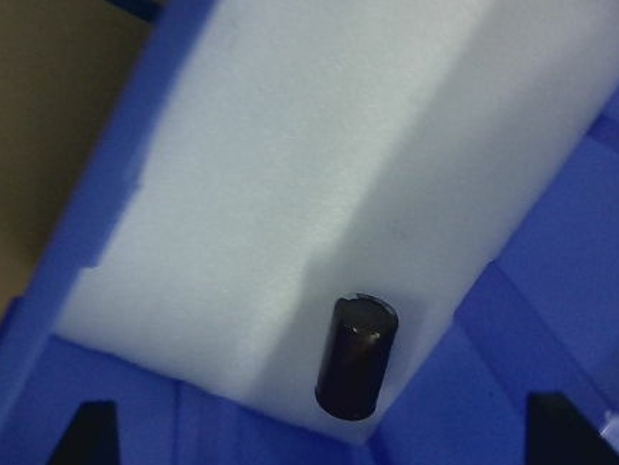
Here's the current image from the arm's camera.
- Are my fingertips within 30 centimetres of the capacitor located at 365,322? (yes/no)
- yes
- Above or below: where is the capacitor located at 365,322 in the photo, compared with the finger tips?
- above
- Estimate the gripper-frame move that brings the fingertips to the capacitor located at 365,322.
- right by 3.8 centimetres / down by 3.9 centimetres / forward by 17.8 centimetres
